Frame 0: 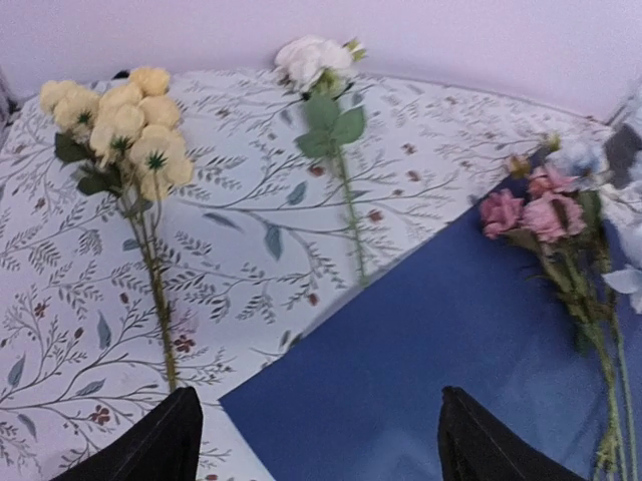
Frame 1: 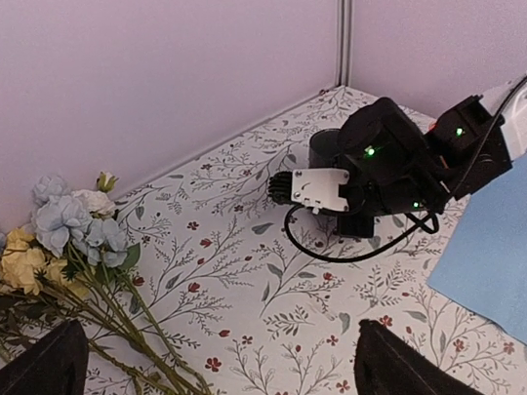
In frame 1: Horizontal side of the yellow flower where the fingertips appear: right
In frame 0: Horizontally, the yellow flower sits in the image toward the left.
